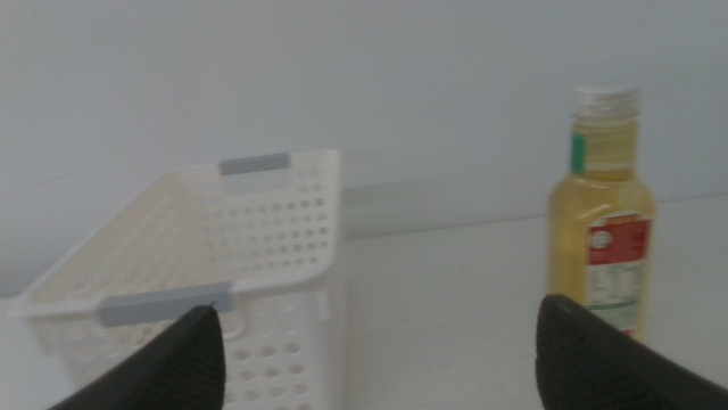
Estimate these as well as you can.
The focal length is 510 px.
In a camera coordinate system whose z axis points into the scene, would the dustbin sit at a lower z than the juice bottle at pixel column 602, row 215? No
If something is placed just right of the juice bottle at pixel column 602, row 215 in the picture, is it on the side of the juice bottle at pixel column 602, row 215 that faces the dustbin? No
Suppose the dustbin is to be moved into the juice bottle at pixel column 602, row 215's column of the photo. Is the needed shift toward the right? Yes
With one ping from a sonar on the camera, would it pick up the echo off the dustbin before the one off the juice bottle at pixel column 602, row 215? No
